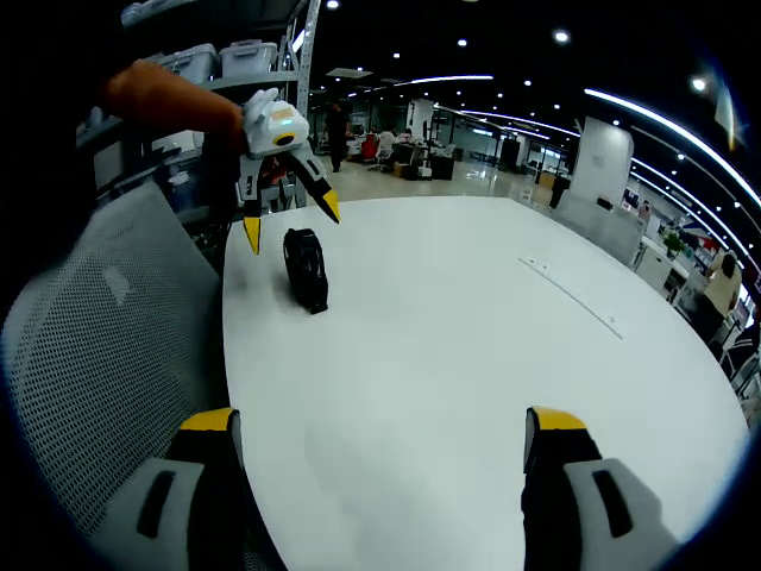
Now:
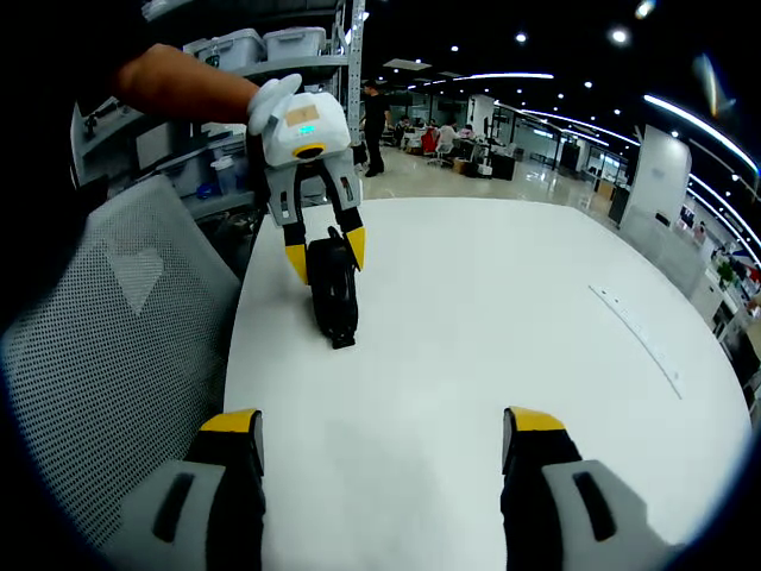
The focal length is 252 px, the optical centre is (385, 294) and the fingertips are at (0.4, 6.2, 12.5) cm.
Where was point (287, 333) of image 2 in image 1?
[264, 326]
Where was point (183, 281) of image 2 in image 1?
[169, 282]
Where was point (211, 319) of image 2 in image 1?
[193, 319]
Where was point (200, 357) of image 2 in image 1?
[185, 356]
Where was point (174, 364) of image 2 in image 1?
[162, 363]
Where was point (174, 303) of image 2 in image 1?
[160, 304]
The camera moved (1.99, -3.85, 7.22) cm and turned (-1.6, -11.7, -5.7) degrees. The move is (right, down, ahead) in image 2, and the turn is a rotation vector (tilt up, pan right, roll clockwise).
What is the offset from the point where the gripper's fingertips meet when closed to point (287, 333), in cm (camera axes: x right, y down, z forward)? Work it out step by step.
Match in image 1: (264, 326)
Lens distortion: too large to triangulate
Depth: about 26.3 cm
Right of the camera: about -10.9 cm
Down from the camera: about 4.3 cm
From the fingertips = (right, down, depth) - fingertips = (-10.9, 4.3, 26.3) - (0.4, 6.2, 12.5) = (-11.3, -1.9, 13.8) cm
If I closed now, would that point be between the fingertips? no
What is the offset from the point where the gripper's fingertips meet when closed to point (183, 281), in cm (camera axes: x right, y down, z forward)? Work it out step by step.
Match in image 1: (169, 282)
Lens distortion: significant, but it mostly cancels in the depth
Corrected for the turn = (169, 282) rotated by (1.6, 11.7, 5.7) degrees = (248, 261)
Shift in x = 248 - 183 = 65 px
Pixels from centre = 248 - 385 = -137 px
Depth = (focal length * move right - pixels from centre * move ahead) / shift = (252 * 1.99 - (-137) * 7.22) / 65 = (501.48 - (-989.14)) / 65 = 1490.62 / 65 = 22.9 cm
Right of the camera: about -23.9 cm
Down from the camera: about -1.6 cm
From the fingertips = (right, down, depth) - fingertips = (-23.9, -1.6, 22.9) - (0.4, 6.2, 12.5) = (-24.3, -7.8, 10.4) cm
If I closed now, would that point be between the fingertips? no
